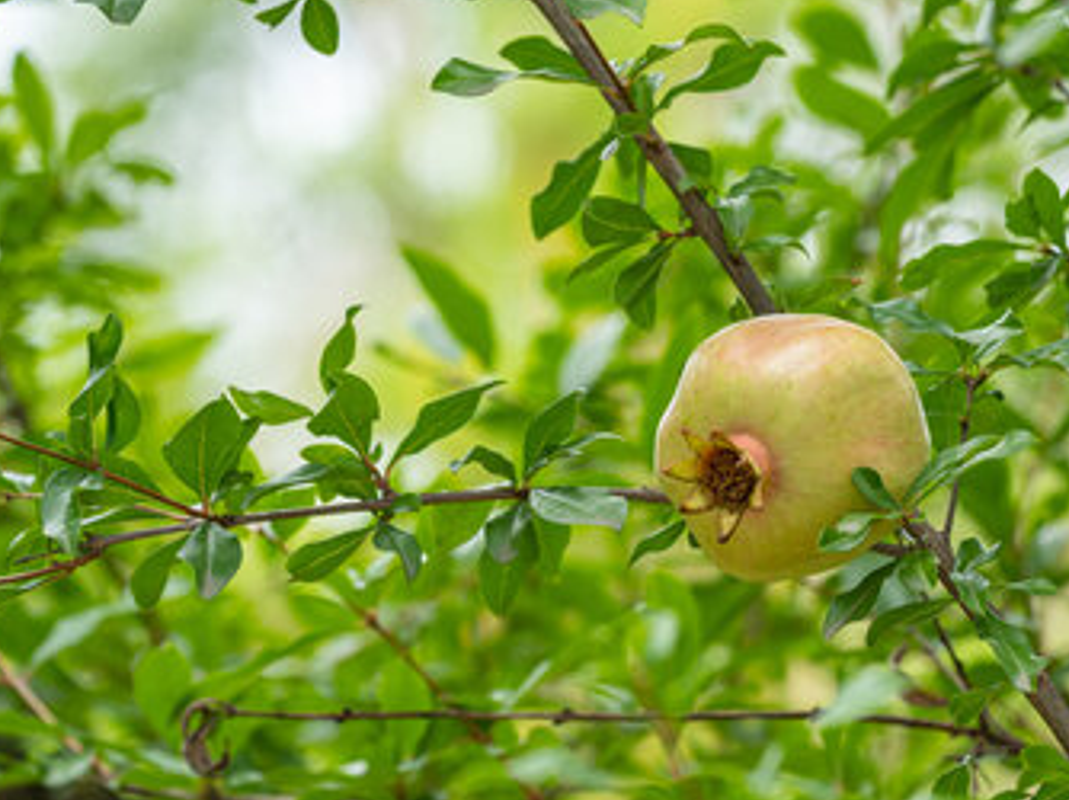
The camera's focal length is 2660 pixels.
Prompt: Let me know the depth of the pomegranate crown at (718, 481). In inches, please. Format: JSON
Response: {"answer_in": 30.1}

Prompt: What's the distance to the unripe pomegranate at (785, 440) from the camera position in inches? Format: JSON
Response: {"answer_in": 29.7}

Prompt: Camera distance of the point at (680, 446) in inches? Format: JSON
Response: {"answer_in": 30.6}

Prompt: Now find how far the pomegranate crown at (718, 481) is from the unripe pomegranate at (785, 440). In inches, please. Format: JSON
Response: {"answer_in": 1.0}

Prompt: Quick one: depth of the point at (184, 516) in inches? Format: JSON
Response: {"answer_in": 31.2}

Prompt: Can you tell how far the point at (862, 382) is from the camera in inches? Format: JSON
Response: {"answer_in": 29.7}

